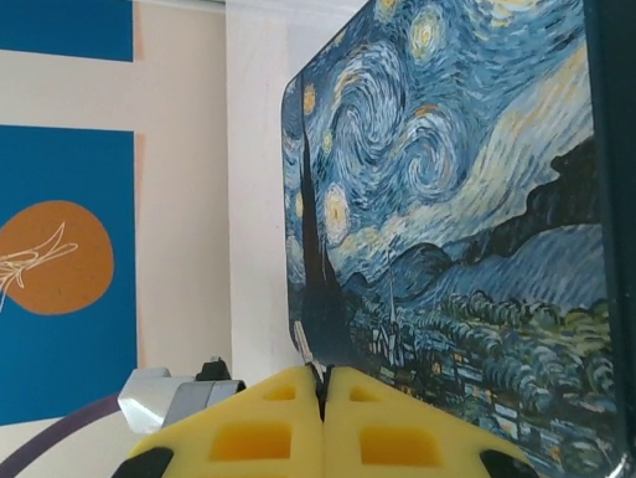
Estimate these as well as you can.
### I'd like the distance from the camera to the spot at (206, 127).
Approx. 30.7 inches.

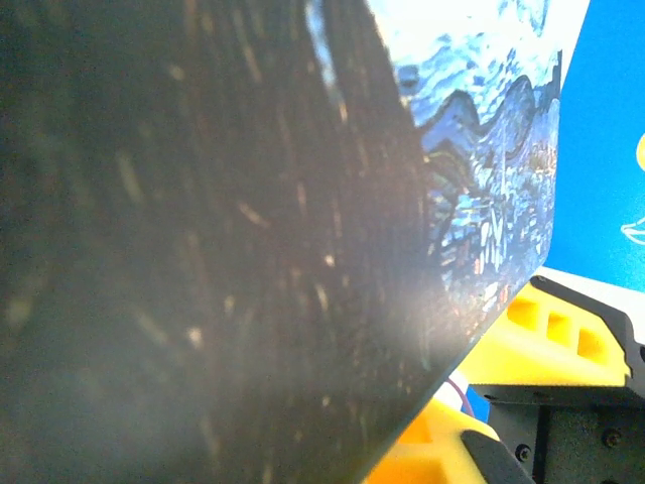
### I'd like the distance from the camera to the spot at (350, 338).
Approx. 2.2 inches.

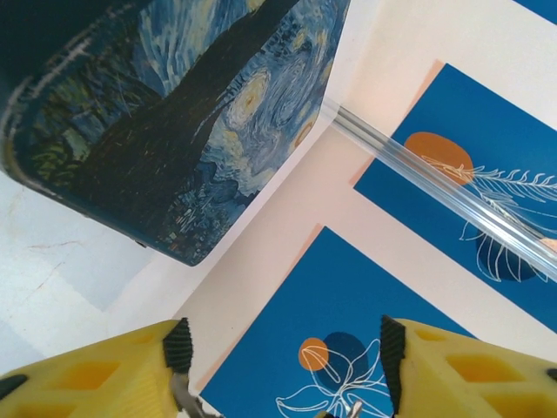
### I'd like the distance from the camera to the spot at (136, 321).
Approx. 17.9 inches.

